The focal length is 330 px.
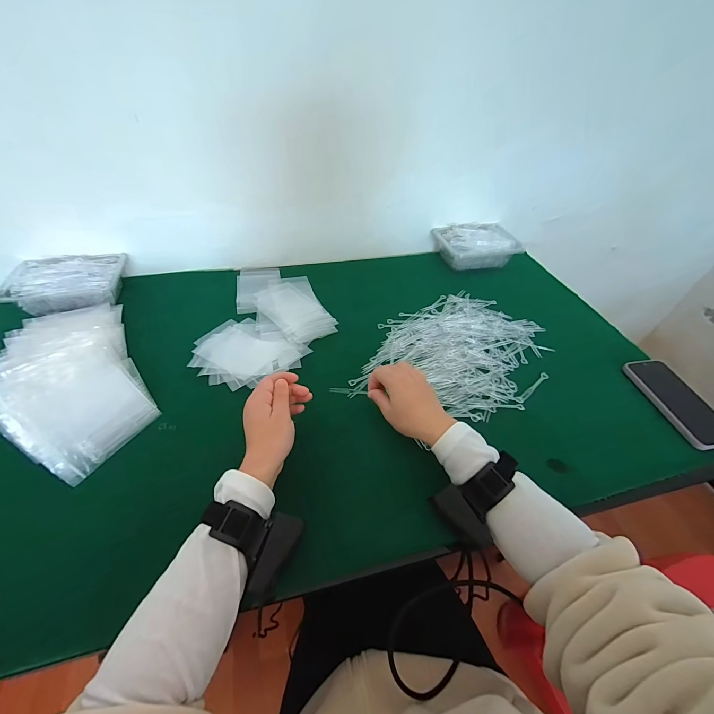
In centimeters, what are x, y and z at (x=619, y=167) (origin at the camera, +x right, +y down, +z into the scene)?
(67.4, -48.7, 85.5)

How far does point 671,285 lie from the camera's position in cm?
106.4

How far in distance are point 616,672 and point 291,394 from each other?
1.219ft

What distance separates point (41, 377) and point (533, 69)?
1.322 metres

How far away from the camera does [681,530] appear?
115.3 cm

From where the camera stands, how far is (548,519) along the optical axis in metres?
0.348

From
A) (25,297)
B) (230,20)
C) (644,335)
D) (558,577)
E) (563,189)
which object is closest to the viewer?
(558,577)

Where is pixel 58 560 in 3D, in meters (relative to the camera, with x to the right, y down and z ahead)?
(-0.460, 0.314, 0.513)

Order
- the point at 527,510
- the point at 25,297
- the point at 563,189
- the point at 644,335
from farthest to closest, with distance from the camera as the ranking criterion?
the point at 644,335 > the point at 563,189 > the point at 25,297 > the point at 527,510

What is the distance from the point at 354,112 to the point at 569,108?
1.968 feet

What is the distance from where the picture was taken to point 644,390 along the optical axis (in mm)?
524

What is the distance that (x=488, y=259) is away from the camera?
729 mm

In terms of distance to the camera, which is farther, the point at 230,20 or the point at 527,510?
the point at 230,20

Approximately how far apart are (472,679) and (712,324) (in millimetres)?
1465

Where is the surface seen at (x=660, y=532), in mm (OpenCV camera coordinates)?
(1088, 628, 1192)

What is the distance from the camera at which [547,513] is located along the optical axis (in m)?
0.351

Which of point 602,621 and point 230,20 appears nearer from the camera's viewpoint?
point 602,621

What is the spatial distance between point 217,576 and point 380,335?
16.34 inches

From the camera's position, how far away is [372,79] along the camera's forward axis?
31.23 inches

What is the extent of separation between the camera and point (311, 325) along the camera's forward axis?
0.588 m

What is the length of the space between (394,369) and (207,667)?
33.8 centimetres

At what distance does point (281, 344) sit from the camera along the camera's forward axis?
55.6 centimetres

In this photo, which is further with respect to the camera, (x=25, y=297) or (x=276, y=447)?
(x=25, y=297)
